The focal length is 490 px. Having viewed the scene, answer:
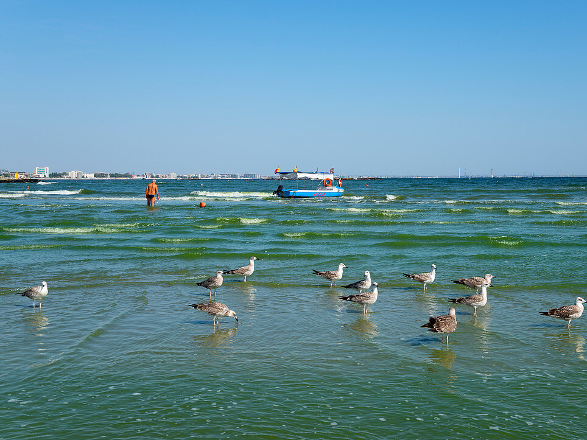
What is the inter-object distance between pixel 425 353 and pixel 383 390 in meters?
1.63

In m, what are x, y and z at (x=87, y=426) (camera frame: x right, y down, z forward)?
(-2.32, 2.32, 5.55)

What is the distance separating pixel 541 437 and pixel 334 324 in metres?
4.47

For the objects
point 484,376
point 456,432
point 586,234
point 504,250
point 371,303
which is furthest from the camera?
point 586,234

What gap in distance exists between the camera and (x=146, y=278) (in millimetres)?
13978

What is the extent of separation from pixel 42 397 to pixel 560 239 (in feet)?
68.8

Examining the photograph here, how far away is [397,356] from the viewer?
7594 millimetres

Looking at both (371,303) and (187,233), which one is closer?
(371,303)

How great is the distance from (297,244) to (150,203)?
26393mm

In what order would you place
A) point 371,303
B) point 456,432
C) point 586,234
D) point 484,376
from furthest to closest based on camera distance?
point 586,234 → point 371,303 → point 484,376 → point 456,432

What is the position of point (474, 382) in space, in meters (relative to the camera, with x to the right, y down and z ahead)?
(2.48, 2.22, 6.67)

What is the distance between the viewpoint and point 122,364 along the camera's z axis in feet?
23.8

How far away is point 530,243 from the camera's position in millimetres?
20183

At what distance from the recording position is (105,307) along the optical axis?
10.6 meters

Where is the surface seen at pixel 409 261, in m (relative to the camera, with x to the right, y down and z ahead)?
(3.92, 1.42, 16.49)

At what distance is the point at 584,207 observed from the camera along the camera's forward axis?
39926 mm

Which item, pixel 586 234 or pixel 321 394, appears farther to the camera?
pixel 586 234

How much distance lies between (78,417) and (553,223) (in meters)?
28.0

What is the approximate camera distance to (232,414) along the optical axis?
5.80 m

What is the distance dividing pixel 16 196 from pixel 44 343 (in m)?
61.3

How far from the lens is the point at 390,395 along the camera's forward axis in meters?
6.27

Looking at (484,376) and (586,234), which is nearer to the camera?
(484,376)

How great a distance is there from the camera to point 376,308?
10.7 meters
